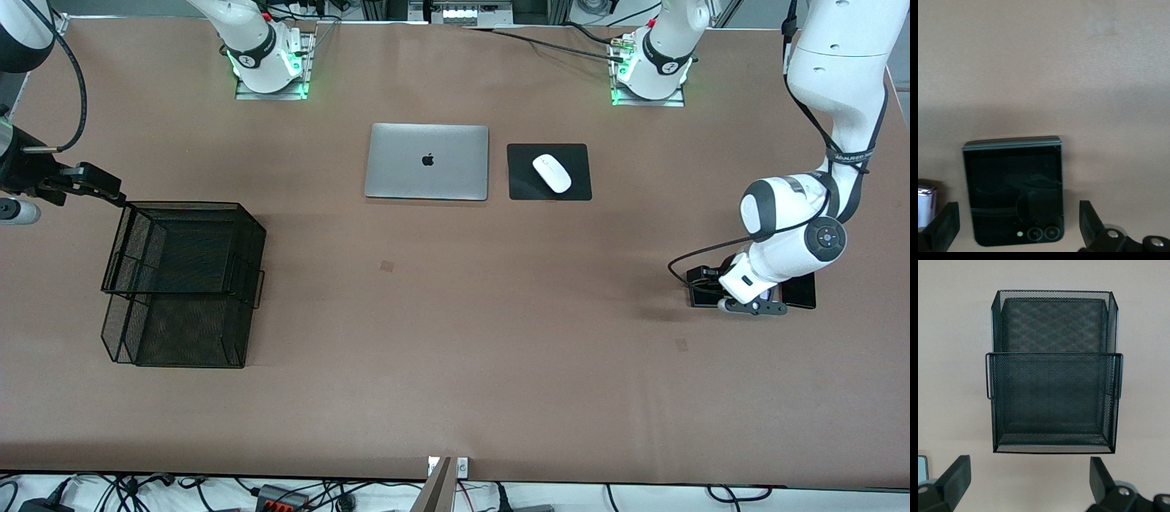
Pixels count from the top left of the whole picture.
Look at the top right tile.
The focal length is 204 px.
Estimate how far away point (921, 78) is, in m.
0.147
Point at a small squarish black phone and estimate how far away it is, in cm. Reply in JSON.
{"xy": [1014, 191], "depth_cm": 14.9}
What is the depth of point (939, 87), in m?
0.148
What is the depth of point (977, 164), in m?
0.145
